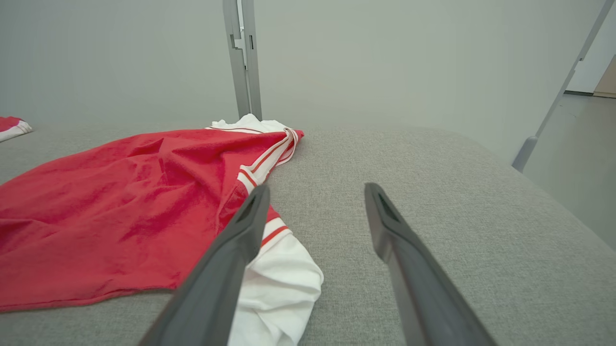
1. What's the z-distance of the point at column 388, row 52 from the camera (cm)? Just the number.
68.0
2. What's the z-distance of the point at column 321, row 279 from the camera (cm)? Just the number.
18.1
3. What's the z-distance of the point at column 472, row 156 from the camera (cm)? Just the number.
39.8
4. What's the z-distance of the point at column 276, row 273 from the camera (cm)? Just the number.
17.4
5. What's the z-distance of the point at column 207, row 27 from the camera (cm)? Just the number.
64.3
